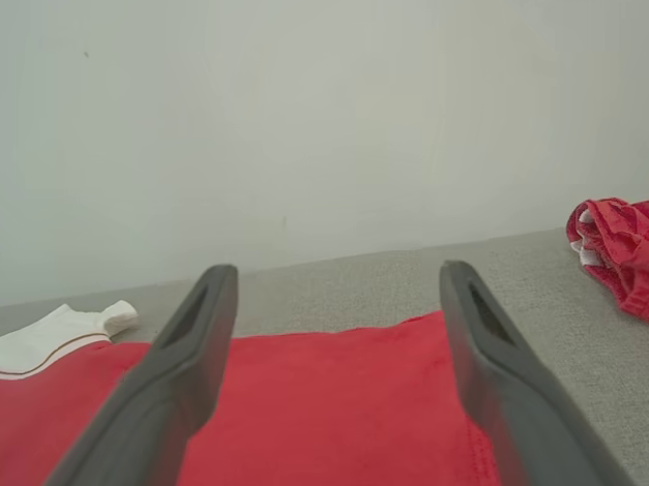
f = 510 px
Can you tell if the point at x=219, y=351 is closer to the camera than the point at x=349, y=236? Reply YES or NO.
YES.
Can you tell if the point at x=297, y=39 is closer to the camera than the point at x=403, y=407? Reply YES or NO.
NO.
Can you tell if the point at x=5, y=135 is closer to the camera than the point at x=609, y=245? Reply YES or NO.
NO.
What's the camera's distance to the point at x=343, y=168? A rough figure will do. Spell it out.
Sixty-four centimetres.
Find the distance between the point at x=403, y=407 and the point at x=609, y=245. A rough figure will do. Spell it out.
Seventeen centimetres.
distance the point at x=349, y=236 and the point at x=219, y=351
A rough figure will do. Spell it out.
Fifty-seven centimetres.
